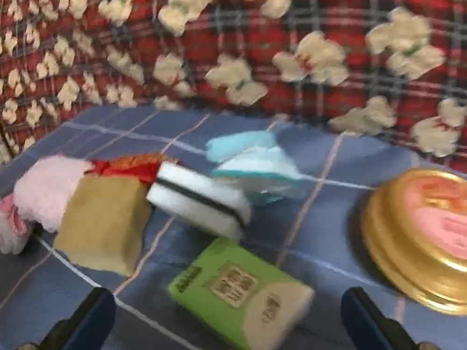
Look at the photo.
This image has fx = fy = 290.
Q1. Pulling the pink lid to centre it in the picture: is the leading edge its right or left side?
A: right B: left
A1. B: left

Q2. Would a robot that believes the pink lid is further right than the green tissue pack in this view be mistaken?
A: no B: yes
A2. A: no

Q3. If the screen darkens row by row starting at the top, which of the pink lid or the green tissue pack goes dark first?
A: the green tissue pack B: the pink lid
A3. B: the pink lid

